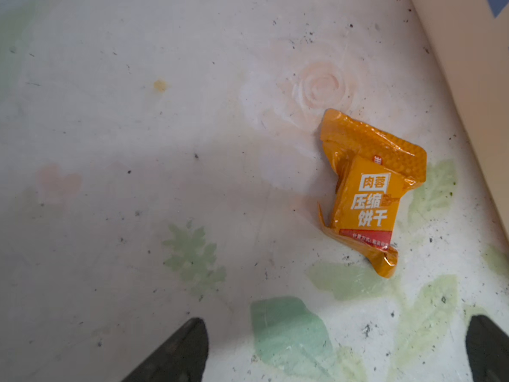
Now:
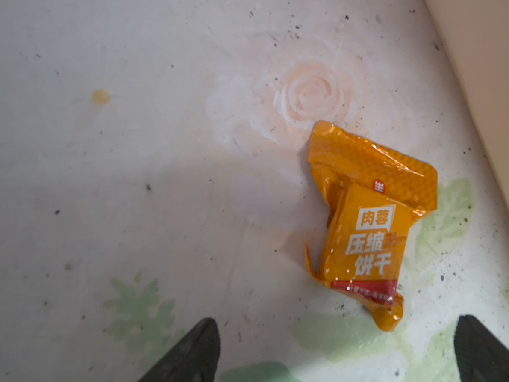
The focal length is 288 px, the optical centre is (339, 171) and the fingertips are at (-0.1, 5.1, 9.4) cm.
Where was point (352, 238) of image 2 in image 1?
[356, 197]
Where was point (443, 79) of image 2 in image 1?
[432, 77]
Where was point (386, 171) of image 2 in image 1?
[383, 149]
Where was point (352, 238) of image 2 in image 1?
[356, 196]
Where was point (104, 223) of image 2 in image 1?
[163, 182]
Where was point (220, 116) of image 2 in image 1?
[251, 102]
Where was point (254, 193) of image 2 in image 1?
[277, 163]
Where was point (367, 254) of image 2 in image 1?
[368, 210]
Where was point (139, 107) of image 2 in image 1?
[189, 94]
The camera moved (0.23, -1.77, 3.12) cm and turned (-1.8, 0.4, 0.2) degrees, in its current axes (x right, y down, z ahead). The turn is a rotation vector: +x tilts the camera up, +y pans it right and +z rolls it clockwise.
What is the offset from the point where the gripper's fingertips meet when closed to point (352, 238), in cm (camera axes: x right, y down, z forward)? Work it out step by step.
Match in image 1: (356, 197)
Lens distortion: small
With the camera's turn undone = (356, 197) rotated by (1.8, -0.4, -0.2) degrees = (354, 188)
Parallax in y = 188 - 238 = -50 px
Pixels from centre = 188 - 171 = 17 px
Depth = (focal length * move down - pixels from centre * move ahead) / parallax = (288 * (-1.77) - 17 * 3.12) / (-50) = (-509.76 - 53.04) / (-50) = -562.8 / (-50) = 11.3 cm
Right of the camera = (x - centre x) * depth / focal length = (352 - 339) * 11.3 / 288 = 0.5 cm
Down from the camera = (y - centre y) * depth / focal length = (238 - 171) * 11.3 / 288 = 2.6 cm
From the fingertips = (right, down, depth) - fingertips = (0.5, 2.6, 11.3) - (-0.1, 5.1, 9.4) = (0.6, -2.5, 1.9) cm
Would closing now pinch that exact spot? no
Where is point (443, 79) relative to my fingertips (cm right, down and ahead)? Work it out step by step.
Match in image 1: (432, 77)
Lens distortion: small
With the camera's turn undone = (432, 77) rotated by (1.8, -0.4, -0.2) degrees = (430, 67)
Parallax in x = 430 - 443 = -13 px
Pixels from centre = 430 - 339 = 91 px
Depth = (focal length * move right - pixels from centre * move ahead) / parallax = (288 * 0.23 - 91 * 3.12) / (-13) = (66.24 - 283.92) / (-13) = -217.68 / (-13) = 16.7 cm
Right of the camera: about 6.1 cm
Down from the camera: about -5.0 cm
From the fingertips = (right, down, depth) - fingertips = (6.1, -5.0, 16.7) - (-0.1, 5.1, 9.4) = (6.2, -10.1, 7.3) cm
Would closing now pinch that exact spot? no
